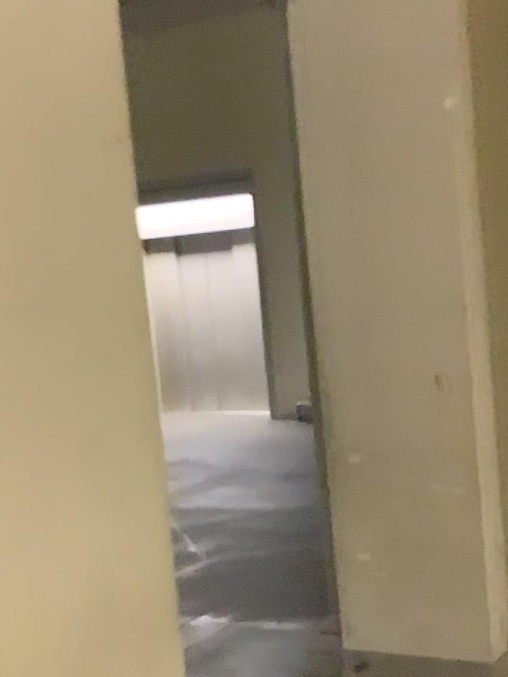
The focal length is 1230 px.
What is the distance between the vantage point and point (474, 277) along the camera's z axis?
397 cm

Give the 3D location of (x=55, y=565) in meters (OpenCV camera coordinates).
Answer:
(-0.31, 0.36, 1.96)

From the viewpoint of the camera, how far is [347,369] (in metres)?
4.13

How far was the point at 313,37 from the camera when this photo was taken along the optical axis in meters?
4.09

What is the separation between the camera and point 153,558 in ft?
7.06

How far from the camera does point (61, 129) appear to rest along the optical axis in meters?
2.03

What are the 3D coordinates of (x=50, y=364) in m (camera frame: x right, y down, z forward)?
(-0.32, 0.04, 1.98)

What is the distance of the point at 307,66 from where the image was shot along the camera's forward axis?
411 cm

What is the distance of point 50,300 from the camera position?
1985mm

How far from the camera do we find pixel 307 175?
416 centimetres

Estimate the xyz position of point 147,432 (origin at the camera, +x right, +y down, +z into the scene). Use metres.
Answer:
(-0.19, 0.17, 2.16)

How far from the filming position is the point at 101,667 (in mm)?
2034
